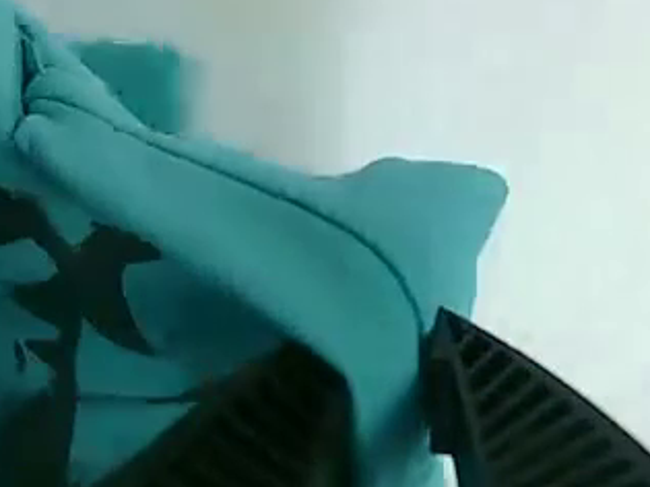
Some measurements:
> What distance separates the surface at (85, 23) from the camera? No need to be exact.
25 cm
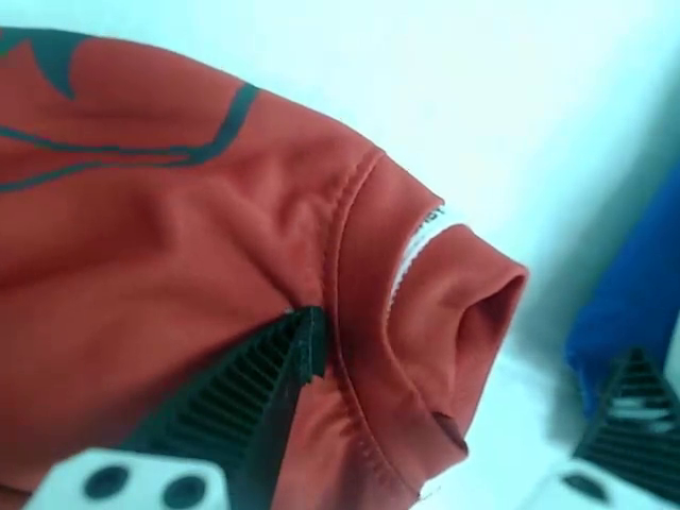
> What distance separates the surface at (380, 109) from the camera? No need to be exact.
14 cm
